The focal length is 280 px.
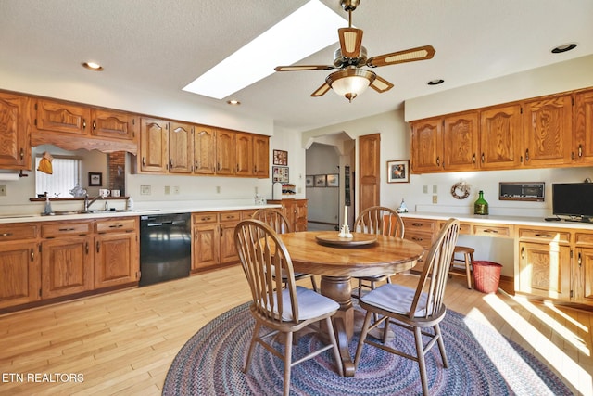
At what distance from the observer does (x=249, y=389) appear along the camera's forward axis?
5.29 ft

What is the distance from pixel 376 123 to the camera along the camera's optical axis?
471cm

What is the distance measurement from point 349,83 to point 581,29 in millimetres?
2099

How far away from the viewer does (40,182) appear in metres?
3.15

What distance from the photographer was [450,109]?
3.59m

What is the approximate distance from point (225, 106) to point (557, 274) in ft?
14.6

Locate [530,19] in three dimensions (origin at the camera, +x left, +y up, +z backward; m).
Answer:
(-1.76, 1.34, -2.11)

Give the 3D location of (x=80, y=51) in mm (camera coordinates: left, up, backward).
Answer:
(1978, 1338, -2557)

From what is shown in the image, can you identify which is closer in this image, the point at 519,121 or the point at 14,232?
the point at 14,232

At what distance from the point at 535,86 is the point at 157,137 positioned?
452cm

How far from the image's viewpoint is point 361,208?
493cm

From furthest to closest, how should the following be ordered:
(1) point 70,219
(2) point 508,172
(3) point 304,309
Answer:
(2) point 508,172, (1) point 70,219, (3) point 304,309

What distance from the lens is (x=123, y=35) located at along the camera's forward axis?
231 centimetres

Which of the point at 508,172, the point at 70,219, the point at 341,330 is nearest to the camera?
the point at 341,330

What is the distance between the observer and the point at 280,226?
11.9 feet

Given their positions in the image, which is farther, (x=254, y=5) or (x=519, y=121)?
(x=519, y=121)

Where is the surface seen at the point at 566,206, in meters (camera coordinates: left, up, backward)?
(-2.79, -0.09, -2.89)

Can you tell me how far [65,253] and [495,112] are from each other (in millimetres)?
4976

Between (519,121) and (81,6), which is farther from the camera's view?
(519,121)

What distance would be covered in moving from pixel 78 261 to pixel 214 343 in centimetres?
193

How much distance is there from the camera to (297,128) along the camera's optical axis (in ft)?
18.9

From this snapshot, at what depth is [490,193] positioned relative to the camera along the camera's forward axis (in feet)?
11.6

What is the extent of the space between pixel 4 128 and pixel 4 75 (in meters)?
0.51
